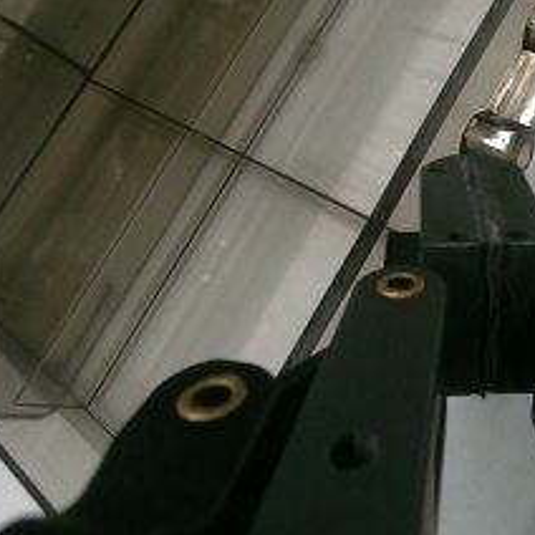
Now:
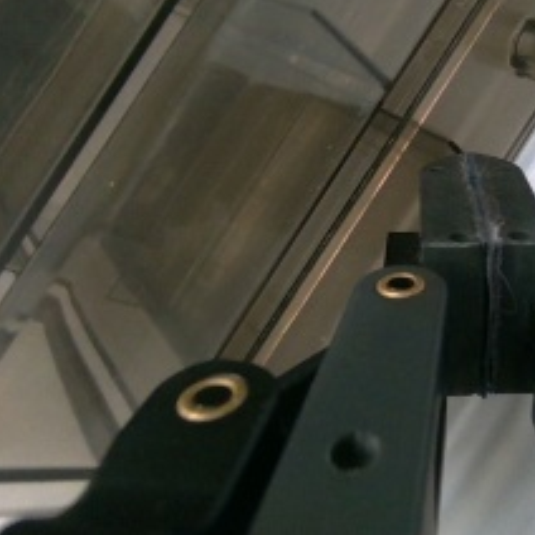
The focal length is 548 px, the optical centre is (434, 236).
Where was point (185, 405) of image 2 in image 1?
on the gripper
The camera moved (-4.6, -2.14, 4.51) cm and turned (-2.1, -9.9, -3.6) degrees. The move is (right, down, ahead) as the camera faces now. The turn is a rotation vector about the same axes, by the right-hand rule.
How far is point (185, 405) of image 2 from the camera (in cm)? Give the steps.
Same point in image 1: it moves with the camera, so can't triangulate
Depth by eye ≈ 5.1 cm
